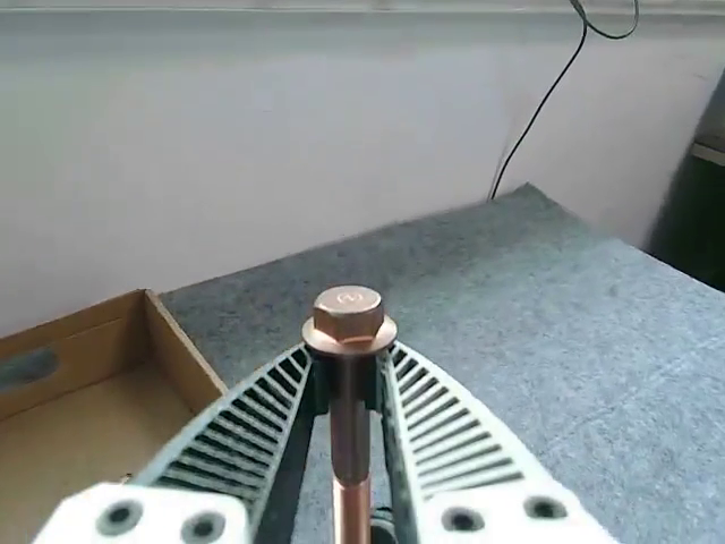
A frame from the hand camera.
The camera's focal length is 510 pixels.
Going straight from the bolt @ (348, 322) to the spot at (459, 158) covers forty-two centimetres.
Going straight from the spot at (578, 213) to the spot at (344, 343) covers sixty-seven centimetres.
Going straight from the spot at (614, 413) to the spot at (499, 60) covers thirty-two centimetres.
